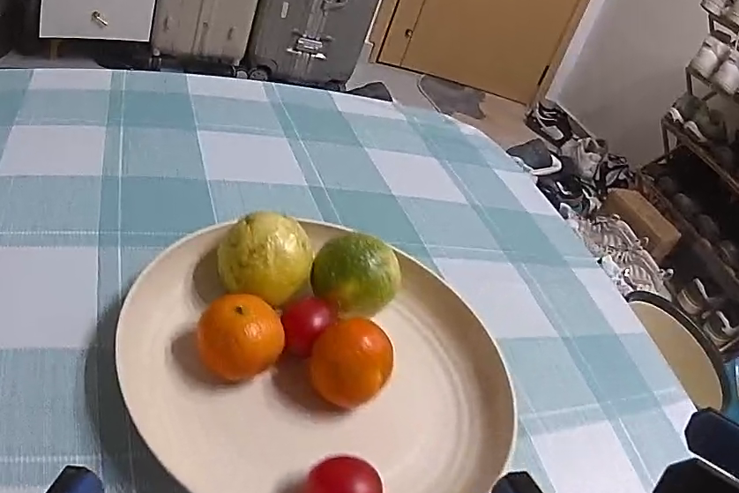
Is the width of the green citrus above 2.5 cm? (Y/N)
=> Y
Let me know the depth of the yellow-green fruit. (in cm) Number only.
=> 30.6
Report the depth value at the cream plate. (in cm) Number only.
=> 30.2
